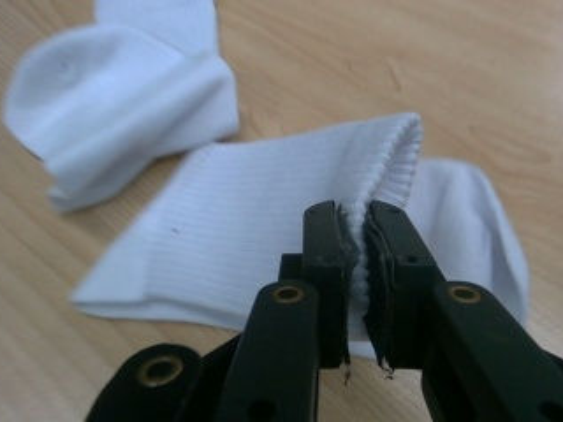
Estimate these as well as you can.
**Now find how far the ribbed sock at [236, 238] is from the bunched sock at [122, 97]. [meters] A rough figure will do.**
approx. 0.11 meters

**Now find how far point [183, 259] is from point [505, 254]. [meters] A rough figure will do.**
approx. 0.11 meters

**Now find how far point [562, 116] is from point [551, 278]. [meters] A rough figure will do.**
approx. 0.08 meters

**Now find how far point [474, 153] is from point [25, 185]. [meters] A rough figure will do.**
approx. 0.21 meters

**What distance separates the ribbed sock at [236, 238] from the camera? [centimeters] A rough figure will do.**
approx. 14 centimeters

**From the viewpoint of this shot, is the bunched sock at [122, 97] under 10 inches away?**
yes

